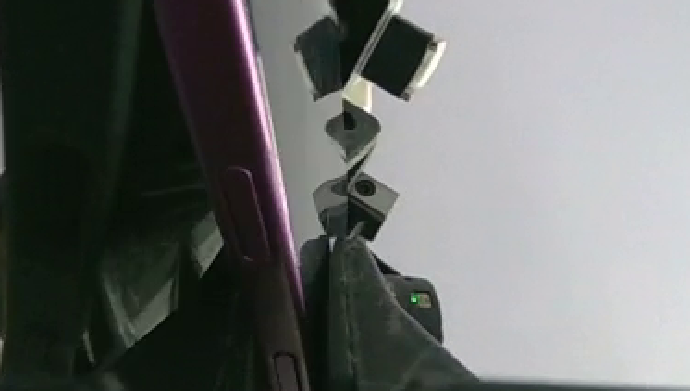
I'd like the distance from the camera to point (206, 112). 8.6 cm
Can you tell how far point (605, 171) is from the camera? 85.9 cm
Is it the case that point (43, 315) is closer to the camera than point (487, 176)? yes
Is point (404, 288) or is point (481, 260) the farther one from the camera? point (481, 260)
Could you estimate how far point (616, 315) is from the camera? 86.7 cm
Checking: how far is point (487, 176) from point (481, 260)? 8.7 cm
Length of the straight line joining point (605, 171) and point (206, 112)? 82.5 cm
